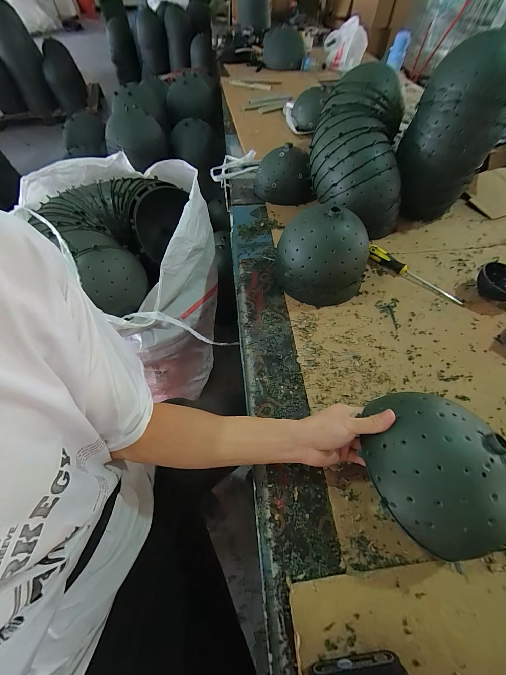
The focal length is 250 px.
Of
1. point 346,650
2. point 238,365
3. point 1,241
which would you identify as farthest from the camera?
point 238,365

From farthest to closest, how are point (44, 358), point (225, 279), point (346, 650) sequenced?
point (225, 279) → point (346, 650) → point (44, 358)

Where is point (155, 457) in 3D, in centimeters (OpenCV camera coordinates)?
(-13.6, 16.7, 34.9)

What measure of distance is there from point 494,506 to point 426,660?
21.8 centimetres

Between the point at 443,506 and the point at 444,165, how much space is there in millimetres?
756

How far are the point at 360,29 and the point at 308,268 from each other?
2.013 meters

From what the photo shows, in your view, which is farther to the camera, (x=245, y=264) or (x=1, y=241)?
(x=245, y=264)

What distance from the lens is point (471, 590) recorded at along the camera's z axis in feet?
1.078

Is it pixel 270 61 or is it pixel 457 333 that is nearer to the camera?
pixel 457 333

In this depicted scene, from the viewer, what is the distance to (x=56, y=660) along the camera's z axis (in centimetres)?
32.9

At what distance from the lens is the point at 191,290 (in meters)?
0.753

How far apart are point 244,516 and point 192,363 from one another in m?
0.624

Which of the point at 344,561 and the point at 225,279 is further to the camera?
the point at 225,279

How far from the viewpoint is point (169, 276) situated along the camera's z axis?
24.30 inches

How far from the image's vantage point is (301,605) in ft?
1.054

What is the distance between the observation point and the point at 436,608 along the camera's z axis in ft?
1.057

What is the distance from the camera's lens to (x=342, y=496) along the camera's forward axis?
38.9 cm

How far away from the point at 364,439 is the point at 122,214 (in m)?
0.751

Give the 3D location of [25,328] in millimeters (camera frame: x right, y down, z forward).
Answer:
(-177, -7, 195)

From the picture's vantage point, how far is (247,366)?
1.674ft

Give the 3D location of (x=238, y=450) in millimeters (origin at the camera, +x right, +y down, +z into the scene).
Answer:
(-19, 153, 339)

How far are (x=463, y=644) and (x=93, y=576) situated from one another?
1.593ft

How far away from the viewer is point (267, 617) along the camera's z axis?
32.1 centimetres
